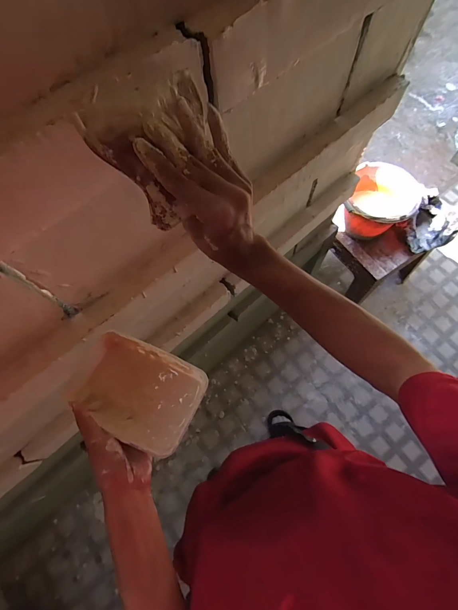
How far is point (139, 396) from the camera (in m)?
0.381
